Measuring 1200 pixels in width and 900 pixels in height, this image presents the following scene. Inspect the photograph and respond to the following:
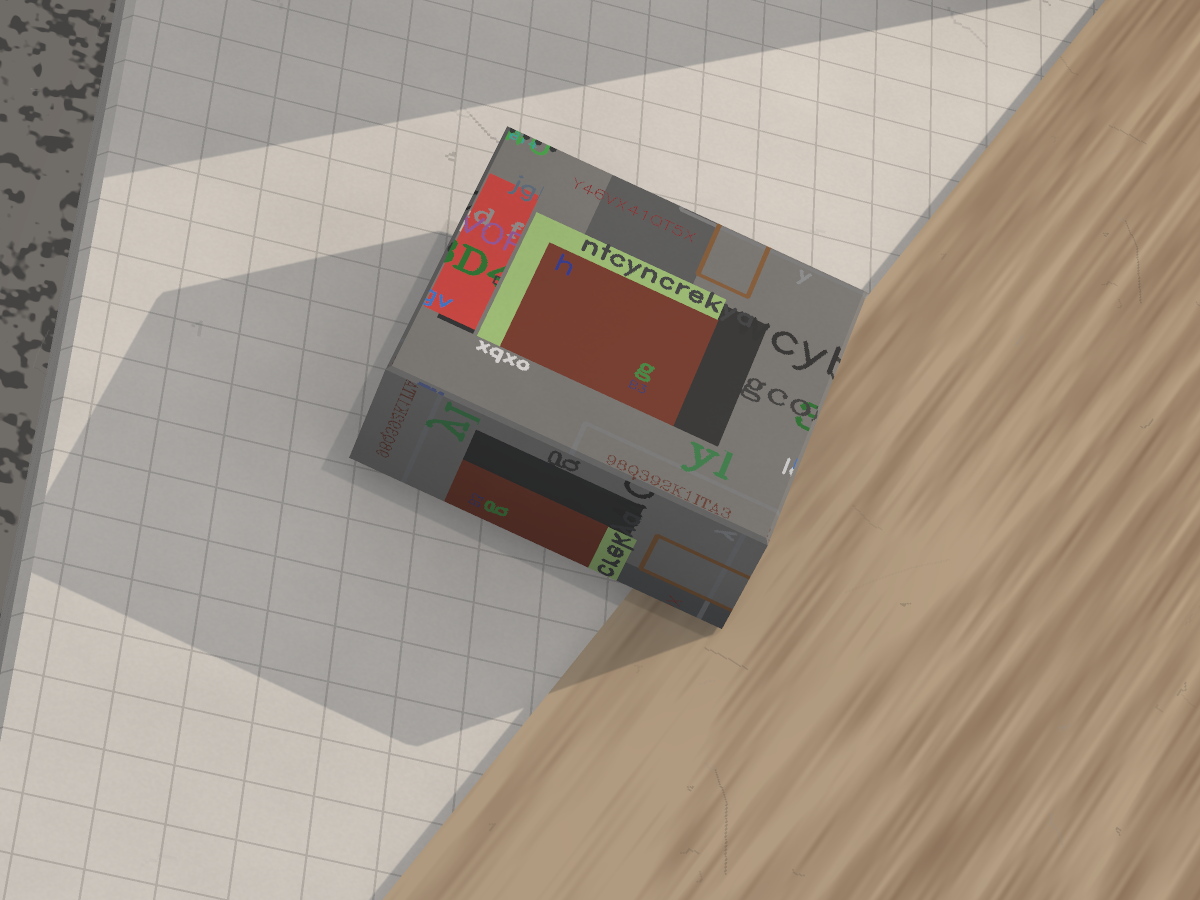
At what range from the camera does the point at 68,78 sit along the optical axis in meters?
1.854

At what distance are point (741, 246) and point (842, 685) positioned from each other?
0.293 feet

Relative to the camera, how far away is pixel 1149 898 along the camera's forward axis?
0.805 metres

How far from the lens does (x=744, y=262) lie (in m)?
0.834

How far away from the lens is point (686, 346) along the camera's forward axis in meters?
0.816

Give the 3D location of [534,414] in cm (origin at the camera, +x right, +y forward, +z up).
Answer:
(-1.2, 79.4, 0.7)

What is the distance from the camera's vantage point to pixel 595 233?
0.827 metres

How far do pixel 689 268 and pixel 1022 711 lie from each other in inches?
4.21

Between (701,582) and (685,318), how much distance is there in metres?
0.052

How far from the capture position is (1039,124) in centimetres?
92.6

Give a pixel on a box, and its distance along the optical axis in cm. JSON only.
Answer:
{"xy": [611, 378], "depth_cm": 80.5}

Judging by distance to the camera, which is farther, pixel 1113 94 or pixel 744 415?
pixel 1113 94

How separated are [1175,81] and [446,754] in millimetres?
267

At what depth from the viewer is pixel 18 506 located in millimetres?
1705

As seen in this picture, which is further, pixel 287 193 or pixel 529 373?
pixel 287 193

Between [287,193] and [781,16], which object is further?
[781,16]

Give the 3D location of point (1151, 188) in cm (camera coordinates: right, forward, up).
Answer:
(11.9, 92.4, 5.7)

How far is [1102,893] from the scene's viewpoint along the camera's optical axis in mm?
802
